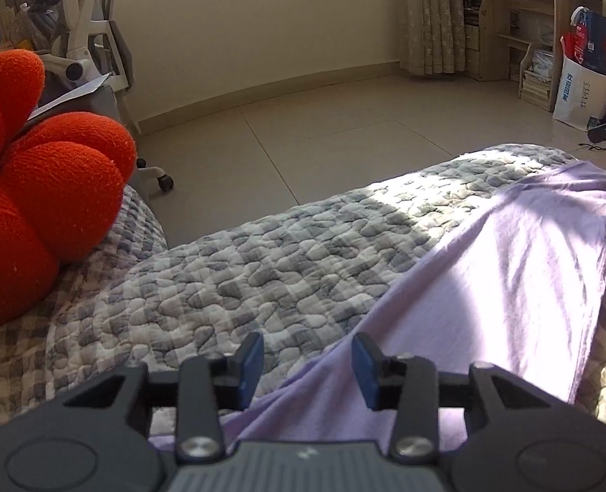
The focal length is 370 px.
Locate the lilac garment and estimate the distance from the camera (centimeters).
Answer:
[507,271], 23.2 centimeters

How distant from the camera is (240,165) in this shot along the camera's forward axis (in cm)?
137.3

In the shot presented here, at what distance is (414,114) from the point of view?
1.567 m

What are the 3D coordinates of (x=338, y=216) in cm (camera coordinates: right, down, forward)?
(3.2, -2.7, 33.1)

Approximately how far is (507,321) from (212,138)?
164.5cm

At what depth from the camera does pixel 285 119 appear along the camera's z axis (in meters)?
1.691

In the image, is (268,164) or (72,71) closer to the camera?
(72,71)

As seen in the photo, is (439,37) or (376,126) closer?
(376,126)

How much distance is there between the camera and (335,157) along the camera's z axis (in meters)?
1.303

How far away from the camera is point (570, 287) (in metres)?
0.208

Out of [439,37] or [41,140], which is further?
[439,37]

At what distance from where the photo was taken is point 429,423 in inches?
2.55

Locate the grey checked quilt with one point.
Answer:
(233,271)

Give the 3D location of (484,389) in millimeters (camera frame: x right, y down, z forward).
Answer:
(44, 34, 75)

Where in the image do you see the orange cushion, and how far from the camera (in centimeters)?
(12, 188), 27.4 centimeters

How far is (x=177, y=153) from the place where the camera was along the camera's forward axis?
1.571 metres

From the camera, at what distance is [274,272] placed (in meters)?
0.281

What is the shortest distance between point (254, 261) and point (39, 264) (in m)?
0.206

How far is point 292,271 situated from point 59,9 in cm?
108.5

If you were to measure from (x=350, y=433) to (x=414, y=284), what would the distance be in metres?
0.111
